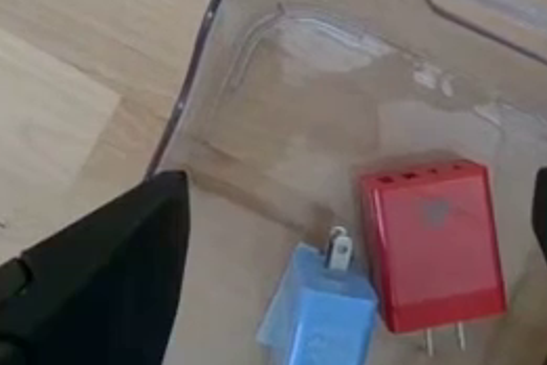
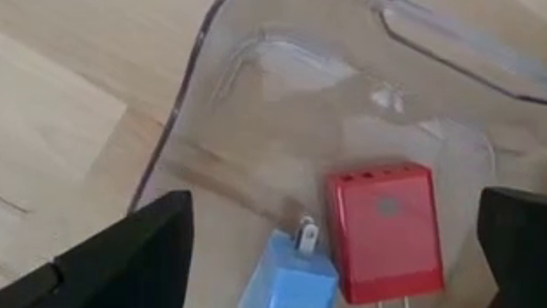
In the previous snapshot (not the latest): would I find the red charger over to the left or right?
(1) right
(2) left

1

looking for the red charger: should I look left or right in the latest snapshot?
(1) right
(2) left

1

